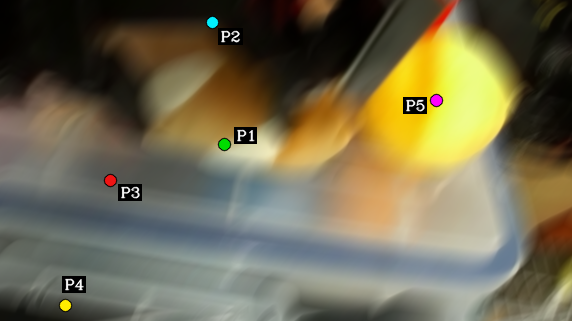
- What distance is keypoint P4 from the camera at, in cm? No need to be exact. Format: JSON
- {"estimate_cm": 20}
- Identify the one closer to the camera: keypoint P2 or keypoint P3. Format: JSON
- {"estimate": "keypoint P2"}
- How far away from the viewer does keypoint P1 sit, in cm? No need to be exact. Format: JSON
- {"estimate_cm": 17}
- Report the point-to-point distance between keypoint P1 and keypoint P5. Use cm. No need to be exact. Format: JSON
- {"estimate_cm": 9}
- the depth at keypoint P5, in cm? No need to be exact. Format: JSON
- {"estimate_cm": 16}
